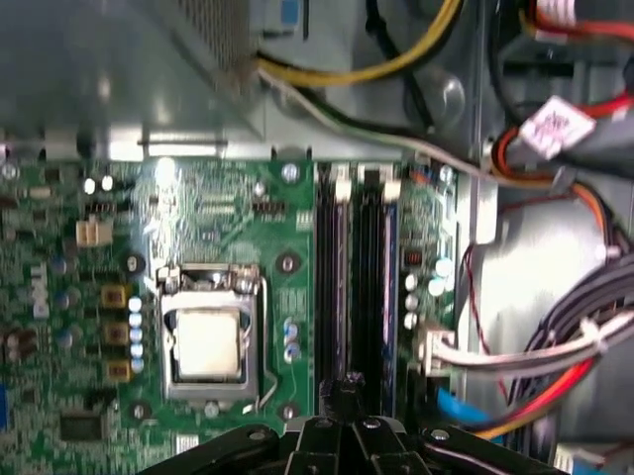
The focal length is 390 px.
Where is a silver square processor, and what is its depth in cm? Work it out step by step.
Pixel: (205, 332)
Endpoints: (206, 309), (207, 378)
Size in the image = sqrt((207 - 206)^2 + (378 - 309)^2) = 69 px
True size ≈ 3.5 cm
Distance from the camera = focal length * true size / size in the image = 390 * 3.5 / 69 = 19.8 cm
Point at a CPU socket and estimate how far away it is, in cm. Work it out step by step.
Pixel: (208, 301)
Endpoints: (208, 264), (208, 399)
Size in the image = 399 - 264 = 135 px
True size ≈ 6.6 cm
Distance from the camera = focal length * true size / size in the image = 390 * 6.6 / 135 = 19.1 cm
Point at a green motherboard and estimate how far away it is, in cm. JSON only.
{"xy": [183, 296], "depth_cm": 18.6}
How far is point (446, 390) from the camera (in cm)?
18.0
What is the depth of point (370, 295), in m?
0.18
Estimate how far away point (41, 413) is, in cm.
19.7
